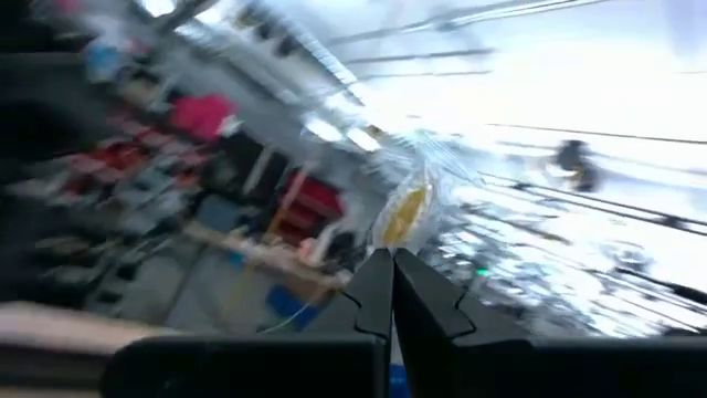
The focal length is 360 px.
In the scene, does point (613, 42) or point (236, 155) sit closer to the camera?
point (613, 42)

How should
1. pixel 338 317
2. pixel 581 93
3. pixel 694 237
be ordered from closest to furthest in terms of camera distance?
pixel 338 317 → pixel 581 93 → pixel 694 237

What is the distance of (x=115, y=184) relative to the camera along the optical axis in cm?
178.2

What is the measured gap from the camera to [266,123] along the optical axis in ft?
15.04

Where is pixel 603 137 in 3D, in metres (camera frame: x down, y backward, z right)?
(-0.577, -3.258, 2.297)

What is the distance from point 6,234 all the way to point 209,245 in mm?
2394

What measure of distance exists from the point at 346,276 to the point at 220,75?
2.86 metres

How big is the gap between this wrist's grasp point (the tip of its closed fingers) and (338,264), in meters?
3.23

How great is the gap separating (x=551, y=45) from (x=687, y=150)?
1.52 meters

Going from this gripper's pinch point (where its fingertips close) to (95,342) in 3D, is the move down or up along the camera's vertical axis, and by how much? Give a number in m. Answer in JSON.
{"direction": "down", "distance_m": 0.189}

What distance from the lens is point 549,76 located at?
2938 mm

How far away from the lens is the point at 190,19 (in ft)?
12.50

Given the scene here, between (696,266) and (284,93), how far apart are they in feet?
16.27

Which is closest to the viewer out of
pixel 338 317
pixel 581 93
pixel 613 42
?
pixel 338 317

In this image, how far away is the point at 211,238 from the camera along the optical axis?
2.04 metres

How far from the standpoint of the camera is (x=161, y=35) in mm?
3814

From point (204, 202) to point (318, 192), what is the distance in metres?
2.84

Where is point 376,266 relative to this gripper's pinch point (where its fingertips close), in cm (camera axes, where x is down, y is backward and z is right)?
(-0.2, 2.0, -0.5)

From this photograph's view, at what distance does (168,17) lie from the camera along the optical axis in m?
3.76

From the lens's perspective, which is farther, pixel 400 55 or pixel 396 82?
pixel 396 82

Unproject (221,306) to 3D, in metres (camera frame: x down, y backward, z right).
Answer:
(0.967, -3.226, -1.209)

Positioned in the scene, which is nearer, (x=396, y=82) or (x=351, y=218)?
(x=396, y=82)

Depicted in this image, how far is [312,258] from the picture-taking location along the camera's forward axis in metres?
3.01

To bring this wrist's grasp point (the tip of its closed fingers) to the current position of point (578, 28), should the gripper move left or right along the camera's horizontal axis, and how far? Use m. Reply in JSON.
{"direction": "right", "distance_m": 1.524}

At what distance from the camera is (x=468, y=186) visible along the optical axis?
16.298ft

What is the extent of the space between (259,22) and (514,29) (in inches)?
97.42

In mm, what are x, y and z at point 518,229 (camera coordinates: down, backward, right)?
(397, -4834, 2230)
